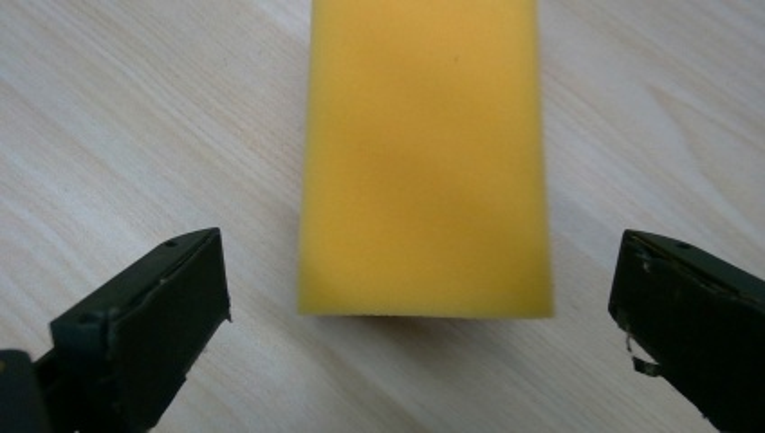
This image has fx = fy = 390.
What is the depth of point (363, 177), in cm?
10.4
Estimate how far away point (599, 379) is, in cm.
12.8
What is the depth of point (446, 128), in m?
0.107
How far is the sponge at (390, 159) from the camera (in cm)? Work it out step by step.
Real size ≈ 6.5 cm
Opposite edges: (305, 159), (542, 159)
Size in the image = 542 - 305 = 237 px
Distance = focal length * real size / size in the image = 390 * 6.5 / 237 = 10.7 cm
